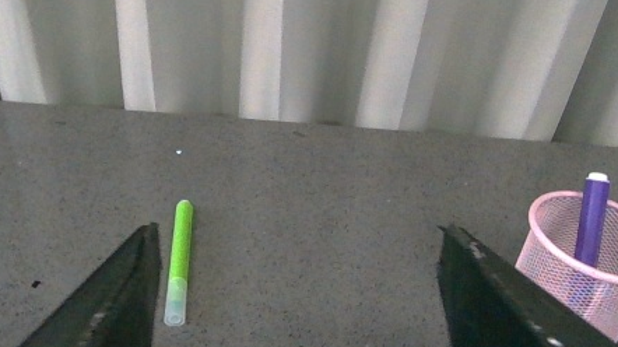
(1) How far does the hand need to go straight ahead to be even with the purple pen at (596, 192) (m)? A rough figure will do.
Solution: Still 0.24 m.
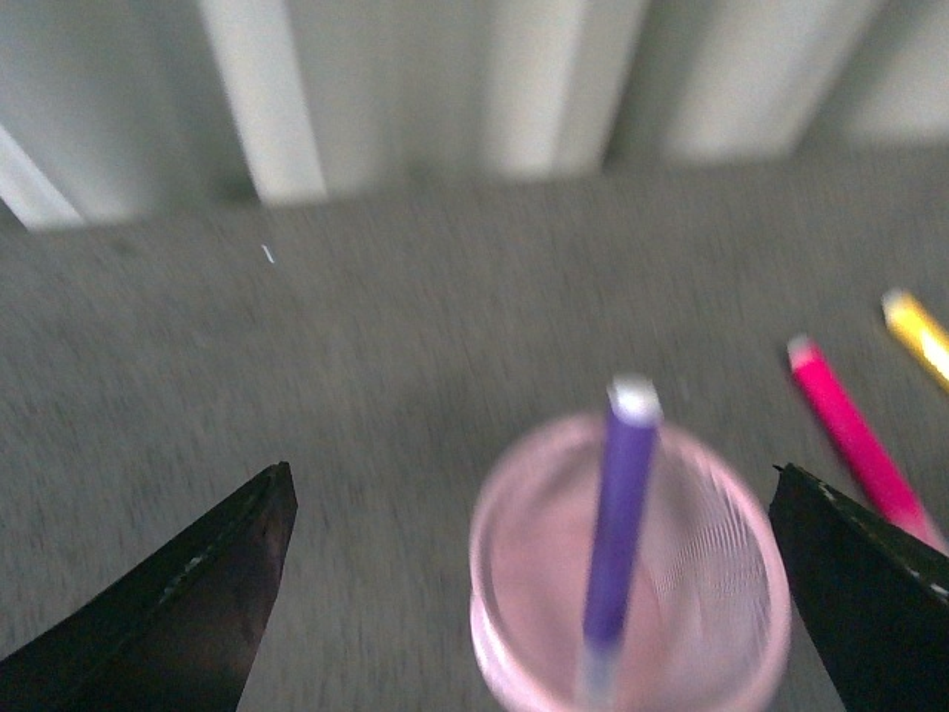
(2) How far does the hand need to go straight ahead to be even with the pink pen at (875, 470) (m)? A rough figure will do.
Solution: Still 0.16 m.
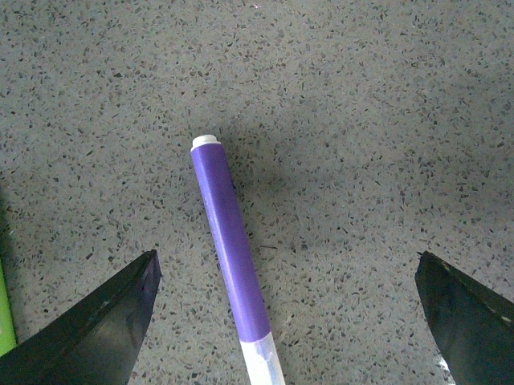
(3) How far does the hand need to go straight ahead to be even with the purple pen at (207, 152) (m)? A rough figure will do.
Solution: Still 0.06 m.
